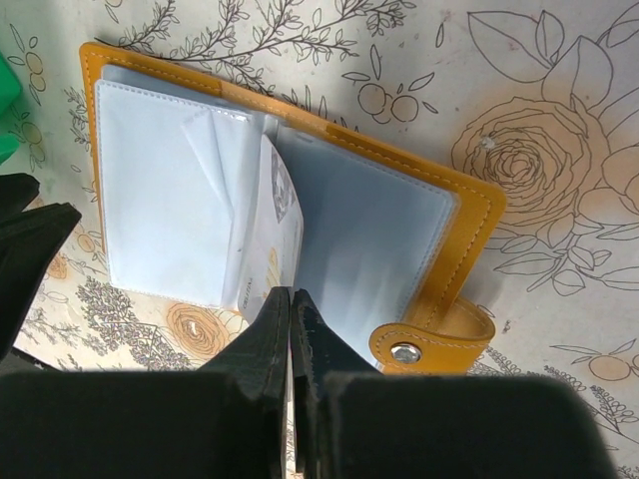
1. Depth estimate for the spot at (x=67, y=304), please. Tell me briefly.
0.264 m or so.
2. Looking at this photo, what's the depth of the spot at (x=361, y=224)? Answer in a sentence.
I'd estimate 0.152 m.
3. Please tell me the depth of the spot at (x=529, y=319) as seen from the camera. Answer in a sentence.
The depth is 0.151 m.
